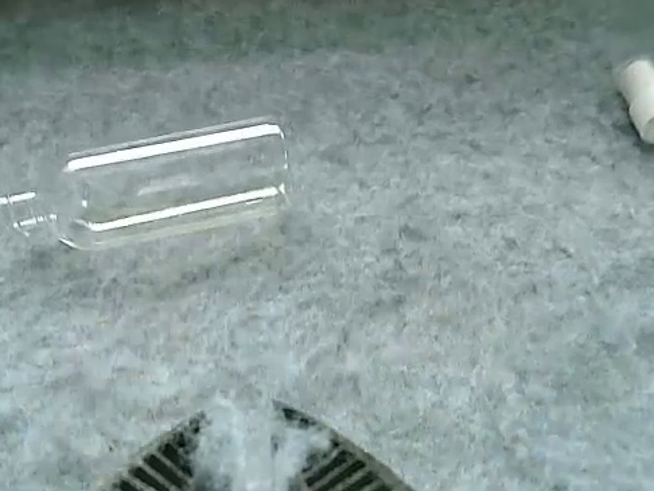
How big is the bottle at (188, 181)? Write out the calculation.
Physical size ~ 12.5 cm
Edges: (8, 215), (287, 163)
Apparent size = sqrt((287 - 8)**2 + (215 - 163)**2) = 284 px
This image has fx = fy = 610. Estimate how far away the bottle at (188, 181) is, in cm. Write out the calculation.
Distance = focal length * physical size / apparent size = 610 * 12.5 / 284 = 26.8 cm
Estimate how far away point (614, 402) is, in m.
0.220
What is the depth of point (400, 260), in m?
0.252
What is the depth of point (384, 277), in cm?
24.7
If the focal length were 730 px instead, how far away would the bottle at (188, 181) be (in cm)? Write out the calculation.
Distance = focal length * physical size / apparent size = 730 * 12.5 / 284 = 32.1 cm
